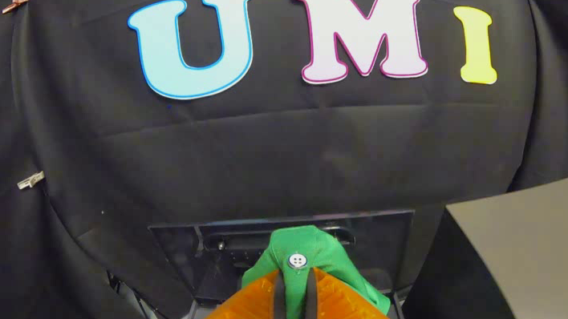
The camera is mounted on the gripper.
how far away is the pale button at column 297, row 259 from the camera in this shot around 137 millimetres
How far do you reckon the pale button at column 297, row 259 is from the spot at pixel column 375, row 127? around 597 millimetres
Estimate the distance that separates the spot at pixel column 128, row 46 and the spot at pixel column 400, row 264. around 762 millimetres
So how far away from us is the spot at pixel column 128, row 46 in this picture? around 500 millimetres
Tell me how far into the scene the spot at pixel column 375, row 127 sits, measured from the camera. around 662 millimetres
